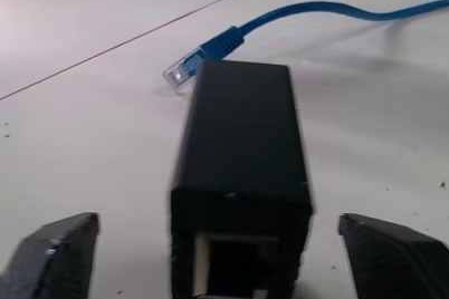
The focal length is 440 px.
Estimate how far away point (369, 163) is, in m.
0.162
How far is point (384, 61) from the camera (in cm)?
23.4
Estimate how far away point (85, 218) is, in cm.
9.5
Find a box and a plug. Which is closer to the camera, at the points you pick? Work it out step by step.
Box: pixel (241, 230), depth ≈ 7.2 cm
Plug: pixel (184, 68), depth ≈ 20.3 cm
Compare the depths: 7.2 < 20.3
Closer: box
